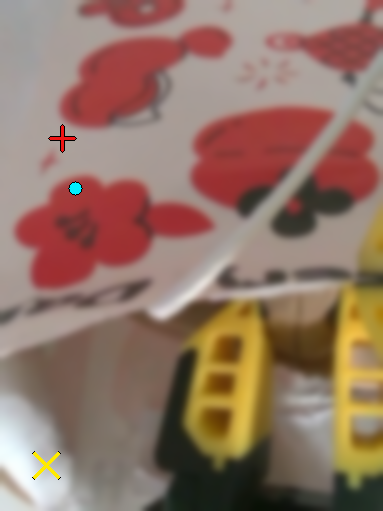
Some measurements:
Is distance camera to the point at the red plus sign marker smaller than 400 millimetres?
yes

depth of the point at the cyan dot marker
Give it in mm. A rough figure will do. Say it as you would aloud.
one hundred fifty-three millimetres

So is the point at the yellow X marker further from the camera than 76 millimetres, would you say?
yes

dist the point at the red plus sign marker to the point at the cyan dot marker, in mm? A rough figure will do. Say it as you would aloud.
thirty millimetres

